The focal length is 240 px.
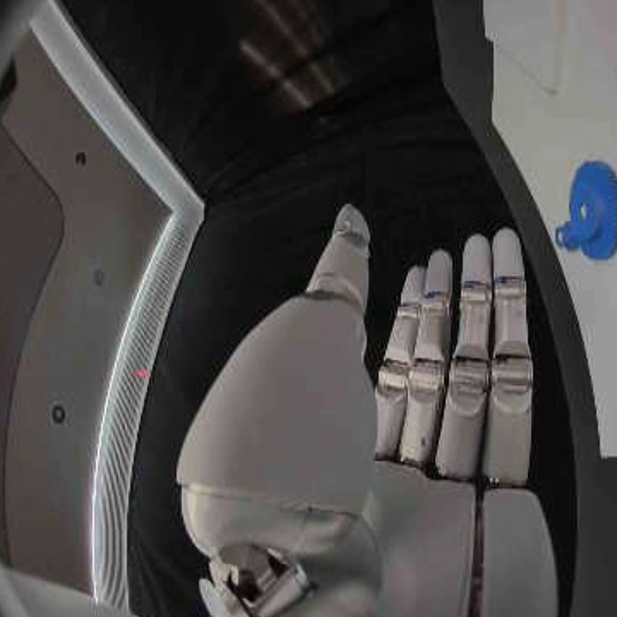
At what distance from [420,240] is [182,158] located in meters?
1.519

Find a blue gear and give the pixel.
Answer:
(595, 209)

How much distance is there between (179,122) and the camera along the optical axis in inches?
44.30

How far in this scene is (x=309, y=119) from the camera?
3.549 ft

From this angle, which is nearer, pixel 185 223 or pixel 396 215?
pixel 396 215

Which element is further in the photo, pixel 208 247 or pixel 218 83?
pixel 208 247

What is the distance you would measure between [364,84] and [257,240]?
0.767 metres

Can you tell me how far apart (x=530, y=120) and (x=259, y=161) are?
138.5 centimetres

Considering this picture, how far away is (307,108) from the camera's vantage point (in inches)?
40.77

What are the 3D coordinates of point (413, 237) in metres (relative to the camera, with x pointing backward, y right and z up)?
(-0.664, 0.323, 0.182)

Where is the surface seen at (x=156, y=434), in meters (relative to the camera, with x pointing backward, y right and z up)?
(-1.022, -0.809, -0.499)

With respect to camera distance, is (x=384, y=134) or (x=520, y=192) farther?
(x=384, y=134)

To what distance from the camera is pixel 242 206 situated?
1270 mm

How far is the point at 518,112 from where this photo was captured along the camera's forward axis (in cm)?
17.2

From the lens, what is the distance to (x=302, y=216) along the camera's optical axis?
38.04 inches

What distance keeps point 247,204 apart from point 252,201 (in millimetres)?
36

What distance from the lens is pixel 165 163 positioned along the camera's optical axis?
137.0 cm

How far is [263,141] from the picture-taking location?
122.1cm
